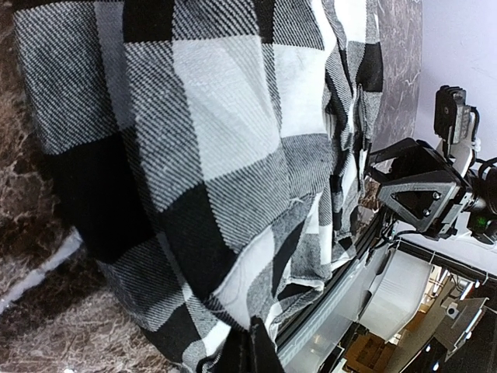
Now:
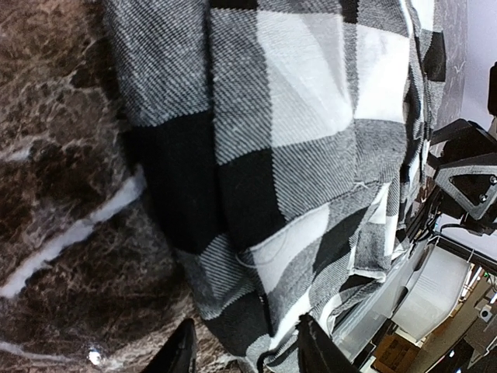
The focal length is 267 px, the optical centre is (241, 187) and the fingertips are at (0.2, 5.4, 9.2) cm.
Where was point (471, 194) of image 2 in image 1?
[416, 209]
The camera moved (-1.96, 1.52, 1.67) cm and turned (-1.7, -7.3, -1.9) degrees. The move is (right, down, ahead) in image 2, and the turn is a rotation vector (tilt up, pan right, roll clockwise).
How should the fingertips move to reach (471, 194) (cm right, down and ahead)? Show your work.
Same point in image 1: (416, 209)
Lens distortion: too large to triangulate
Depth by eye ≈ 18.1 cm
Right of the camera ≈ 21.1 cm
Down from the camera ≈ 0.7 cm
Offset = (right, down, depth) − fingertips = (21.1, 0.7, 18.1) − (0.2, 5.4, 9.2) = (20.9, -4.7, 8.9) cm
Would closing now pinch that exact spot? no
